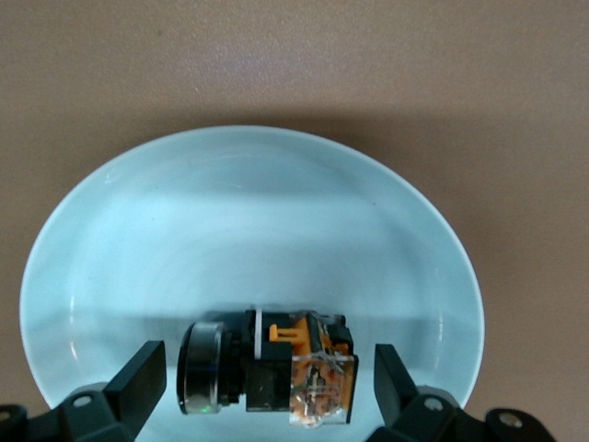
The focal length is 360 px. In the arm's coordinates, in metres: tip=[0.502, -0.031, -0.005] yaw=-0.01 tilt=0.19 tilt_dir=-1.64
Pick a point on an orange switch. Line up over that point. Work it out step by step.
Orange switch: at (276, 368)
Going straight down, the gripper lands at: (273, 352)
Gap right in the picture ≈ 0.003 m
Gap up in the picture ≈ 0.016 m, after correcting for the viewing angle (in raw pixels, the point is below the landing spot)
Picture right, in the arm's axes = (cos(yaw), sin(yaw)) = (cos(-0.01), sin(-0.01)) = (1.000, -0.010)
Picture up, in the arm's axes = (-sin(yaw), cos(yaw)) = (0.010, 1.000)
Move = gap right × picture right + gap up × picture up = 0.003 × (1.000, -0.010) + 0.016 × (0.010, 1.000) = (0.003, 0.016) m
Target = tip + move = (0.502, -0.031) + (0.003, 0.016) = (0.505, -0.015) m
Distance to move = √(0.003² + 0.016²) = 0.016 m
Lined up before the move (within 0.02 m)? 0.016 < 0.02, so yes
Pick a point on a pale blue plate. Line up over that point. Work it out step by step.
Pale blue plate: at (248, 230)
Going straight down, the gripper lands at: (273, 352)
Gap right in the picture ≈ -0.009 m
Gap up in the picture ≈ 0.059 m
Picture right, in the arm's axes = (cos(yaw), sin(yaw)) = (cos(-0.01), sin(-0.01)) = (1.000, -0.010)
Picture up, in the arm's axes = (-sin(yaw), cos(yaw)) = (0.010, 1.000)
Move = gap right × picture right + gap up × picture up = -0.009 × (1.000, -0.010) + 0.059 × (0.010, 1.000) = (-0.008, 0.059) m
Target = tip + move = (0.502, -0.031) + (-0.008, 0.059) = (0.494, 0.028) m
Distance to move = √((-0.008)² + 0.059²) = 0.060 m
Lined up before the move (within 0.02 m)? 0.060 ≥ 0.02, so no
